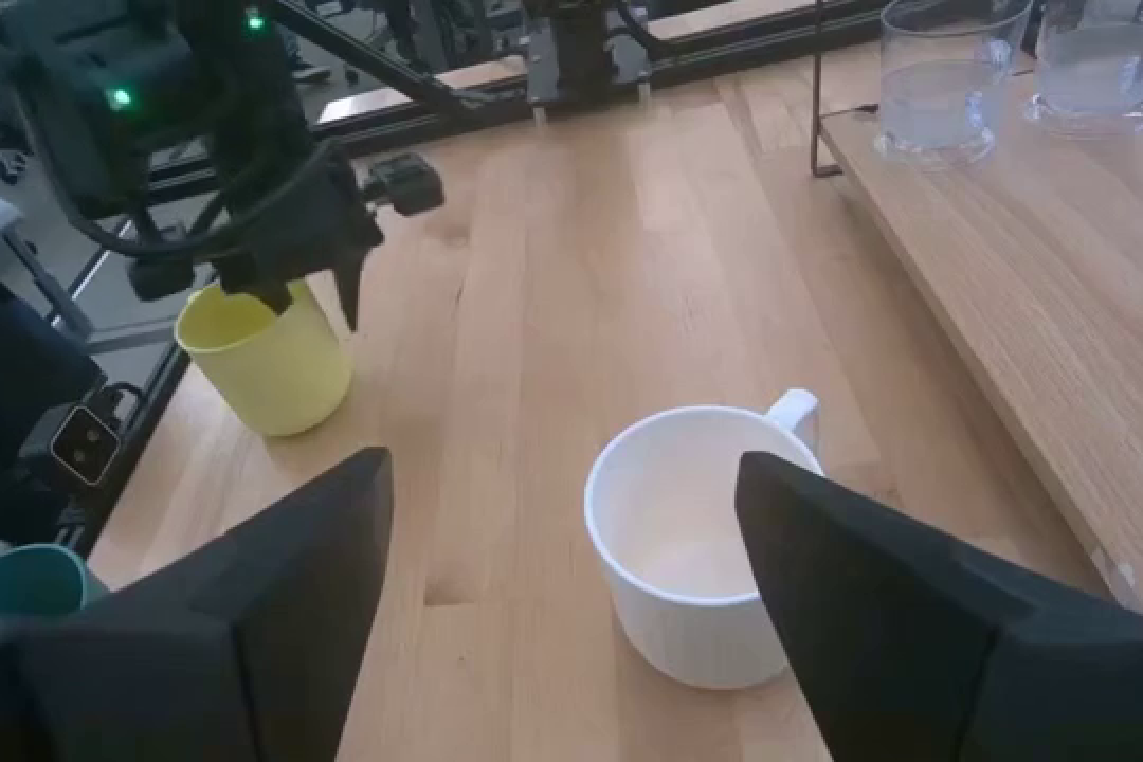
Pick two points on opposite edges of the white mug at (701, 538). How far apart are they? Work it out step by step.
True size ≈ 11.5 cm
Edges: (701, 405), (701, 686)
Size in pixels = 686 - 405 = 281 px
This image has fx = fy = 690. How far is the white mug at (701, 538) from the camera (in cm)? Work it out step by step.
Depth = focal length × true size / size in pixels = 690 × 11.5 / 281 = 28.2 cm
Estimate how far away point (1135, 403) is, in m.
0.278
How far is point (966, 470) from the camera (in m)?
0.323
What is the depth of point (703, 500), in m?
0.296
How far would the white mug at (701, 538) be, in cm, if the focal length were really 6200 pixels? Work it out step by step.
Depth = focal length × true size / size in pixels = 6200 × 11.5 / 281 = 253.7 cm
